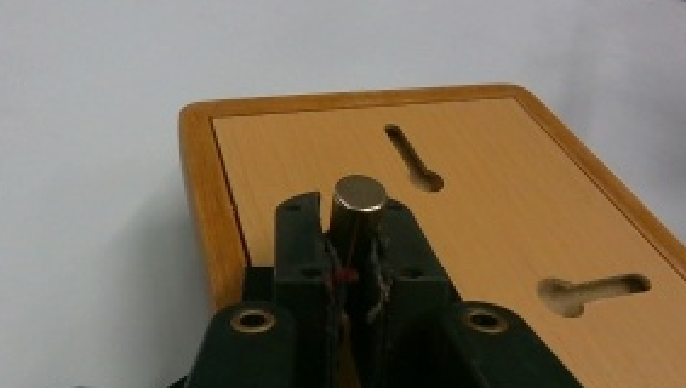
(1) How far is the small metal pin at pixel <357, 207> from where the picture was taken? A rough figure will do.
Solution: about 9 centimetres
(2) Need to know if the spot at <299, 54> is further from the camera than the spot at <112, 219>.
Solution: yep
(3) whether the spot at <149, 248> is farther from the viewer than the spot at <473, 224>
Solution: yep
